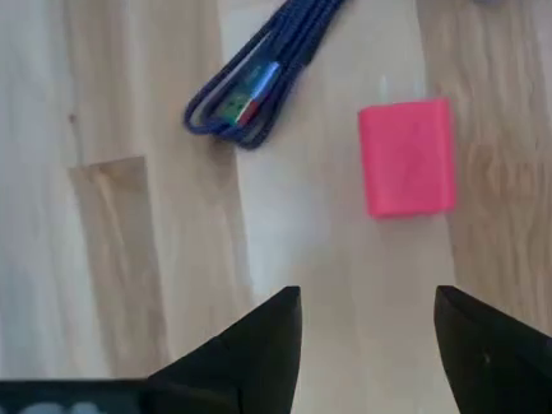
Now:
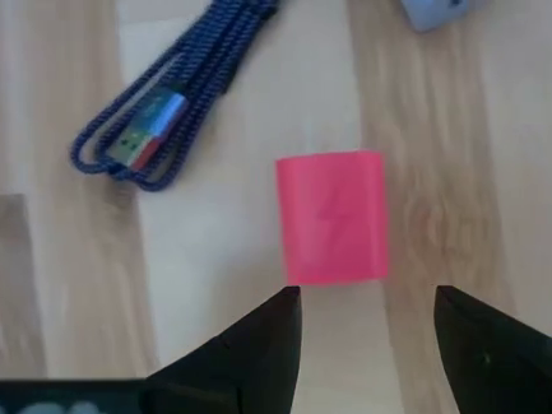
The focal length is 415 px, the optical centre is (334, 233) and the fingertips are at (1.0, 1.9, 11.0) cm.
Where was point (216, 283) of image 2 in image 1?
[303, 227]
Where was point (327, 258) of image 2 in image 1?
[403, 194]
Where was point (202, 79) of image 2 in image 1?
[291, 50]
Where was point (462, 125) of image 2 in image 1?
[519, 82]
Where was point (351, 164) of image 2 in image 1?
[424, 113]
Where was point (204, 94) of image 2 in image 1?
[293, 63]
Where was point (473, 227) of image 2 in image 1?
[532, 171]
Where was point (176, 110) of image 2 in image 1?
[272, 75]
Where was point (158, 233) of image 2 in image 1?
[253, 186]
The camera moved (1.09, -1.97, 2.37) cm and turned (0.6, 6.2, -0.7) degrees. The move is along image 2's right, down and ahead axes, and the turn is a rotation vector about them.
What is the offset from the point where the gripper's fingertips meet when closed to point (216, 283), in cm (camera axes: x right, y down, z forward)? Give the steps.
Match in image 1: (303, 227)
Lens distortion: small
Without the rotation = (303, 227) rotated by (-0.6, -6.2, 0.7) degrees = (257, 231)
Parallax in y = 231 - 283 = -52 px
Pixels from centre = 231 - 233 = -2 px
Depth = (focal length · move down - pixels from centre · move ahead) / parallax = (415 · (-1.97) - (-2) · 2.37) / (-52) = (-817.55 - (-4.74)) / (-52) = -812.81 / (-52) = 15.6 cm
Right of the camera = (x - centre x) · depth / focal length = (216 - 334) · 15.6 / 415 = -4.4 cm
Down from the camera = (y - centre y) · depth / focal length = (283 - 233) · 15.6 / 415 = 1.9 cm
From the fingertips = (right, down, depth) - fingertips = (-4.4, 1.9, 15.6) - (1.0, 1.9, 11.0) = (-5.4, 0.0, 4.6) cm
If I closed now, would that point be between the fingertips? no
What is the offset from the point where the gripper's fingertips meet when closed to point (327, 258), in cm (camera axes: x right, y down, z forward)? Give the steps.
Match in image 1: (403, 194)
Lens distortion: small
Without the rotation = (403, 194) rotated by (-0.6, -6.2, 0.7) degrees = (358, 199)
Parallax in y = 199 - 258 = -59 px
Pixels from centre = 199 - 233 = -34 px
Depth = (focal length · move down - pixels from centre · move ahead) / parallax = (415 · (-1.97) - (-34) · 2.37) / (-59) = (-817.55 - (-80.58)) / (-59) = -736.97 / (-59) = 12.5 cm
Right of the camera = (x - centre x) · depth / focal length = (327 - 334) · 12.5 / 415 = -0.2 cm
Down from the camera = (y - centre y) · depth / focal length = (258 - 233) · 12.5 / 415 = 0.8 cm
From the fingertips = (right, down, depth) - fingertips = (-0.2, 0.8, 12.5) - (1.0, 1.9, 11.0) = (-1.2, -1.1, 1.5) cm
If I closed now, would that point be between the fingertips? no
